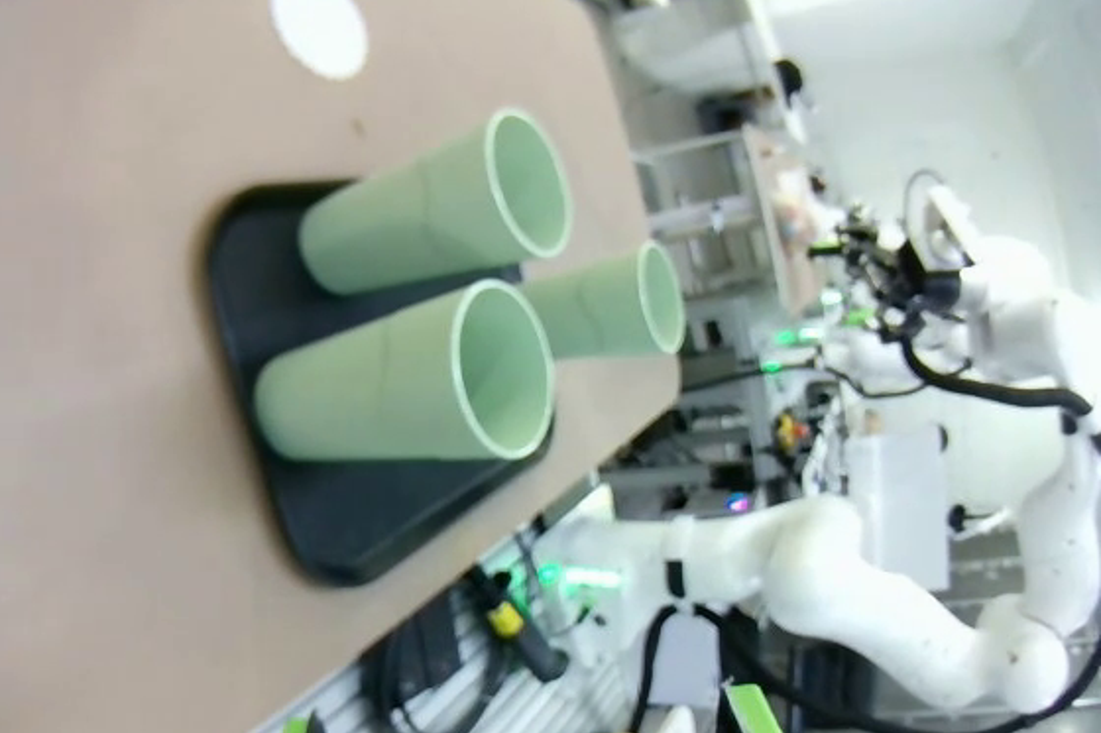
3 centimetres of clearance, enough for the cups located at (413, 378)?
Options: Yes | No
No
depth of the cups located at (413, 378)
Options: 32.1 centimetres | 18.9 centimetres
32.1 centimetres
